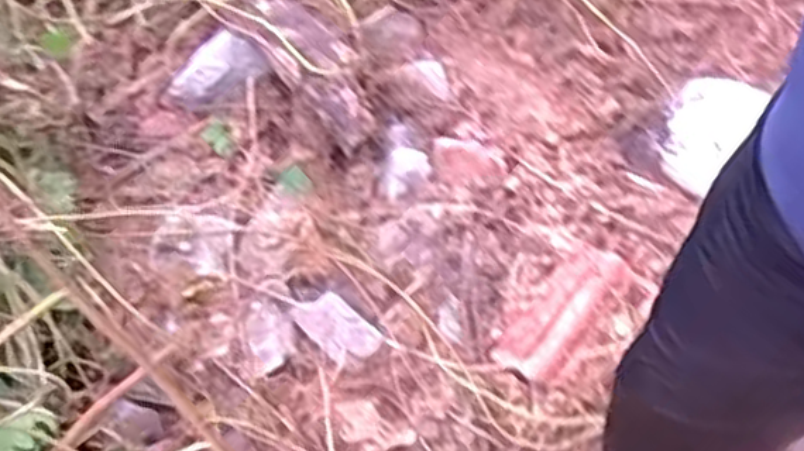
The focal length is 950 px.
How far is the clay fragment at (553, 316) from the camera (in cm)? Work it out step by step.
Edge pixels: (611, 252), (517, 377)
True size ≈ 19.4 cm
Apparent size = √((611 - 517)² + (377 - 252)²) = 156 px
Depth = focal length · true size / apparent size = 950 · 19.4 / 156 = 118.1 cm
